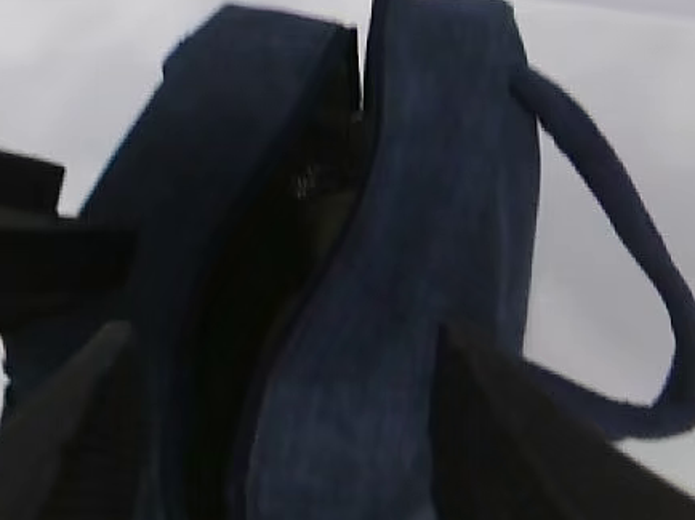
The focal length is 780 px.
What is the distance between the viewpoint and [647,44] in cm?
47.6

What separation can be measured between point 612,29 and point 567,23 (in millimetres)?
26

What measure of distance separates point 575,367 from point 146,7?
1.241ft

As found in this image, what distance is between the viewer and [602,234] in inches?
16.81

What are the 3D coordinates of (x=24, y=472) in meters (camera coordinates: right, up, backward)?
(-0.032, -0.021, -0.077)

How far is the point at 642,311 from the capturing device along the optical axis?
1.335 ft

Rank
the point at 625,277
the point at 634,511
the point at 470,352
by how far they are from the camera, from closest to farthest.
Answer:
the point at 634,511, the point at 470,352, the point at 625,277

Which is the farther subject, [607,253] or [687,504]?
[607,253]

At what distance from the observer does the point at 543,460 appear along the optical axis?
83 mm

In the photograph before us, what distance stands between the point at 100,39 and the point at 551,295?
13.87 inches

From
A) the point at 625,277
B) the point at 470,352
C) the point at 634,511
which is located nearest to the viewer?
the point at 634,511

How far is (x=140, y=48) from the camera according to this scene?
532 mm

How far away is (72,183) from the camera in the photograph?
48.7 centimetres

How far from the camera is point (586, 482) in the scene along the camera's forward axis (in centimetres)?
8.0

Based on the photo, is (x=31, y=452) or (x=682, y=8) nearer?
(x=31, y=452)

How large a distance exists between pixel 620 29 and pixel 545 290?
0.18m

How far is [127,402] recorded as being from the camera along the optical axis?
4.21 inches

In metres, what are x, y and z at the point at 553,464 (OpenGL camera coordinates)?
(0.020, -0.020, -0.083)

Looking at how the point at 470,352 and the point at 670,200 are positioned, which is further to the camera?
the point at 670,200

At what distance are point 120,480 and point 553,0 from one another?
470 mm

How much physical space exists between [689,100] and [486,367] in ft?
1.34

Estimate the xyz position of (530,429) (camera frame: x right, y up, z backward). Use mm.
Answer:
(20, -18, -89)

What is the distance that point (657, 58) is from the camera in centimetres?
47.1
